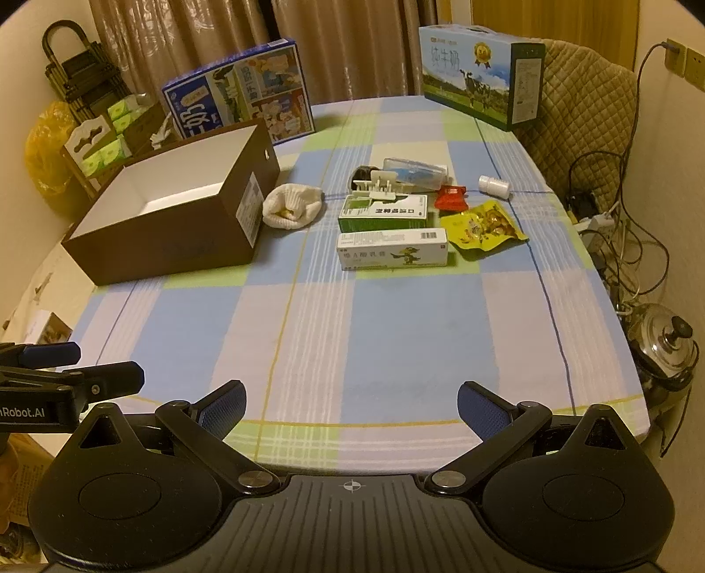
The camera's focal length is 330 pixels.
Estimate the distance between the camera and the red sachet.
Answer:
Around 43.1 cm
Locate the small white bottle with one point.
Answer:
(495, 185)
Measure the straight-line distance from pixel (443, 299) to pixel (247, 254).
Answer:
Around 26.1 cm
Does this frame include the white carton? True or false?
Answer:
True
how far pixel (165, 182) from pixel (165, 195)
Answer:
Around 3.7 cm
Pixel (447, 332) is how far from the yellow snack packet at (483, 226)?
Answer:
Around 16.0 cm
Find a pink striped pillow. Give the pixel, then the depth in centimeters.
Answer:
This image doesn't seem to have a pink striped pillow in it.
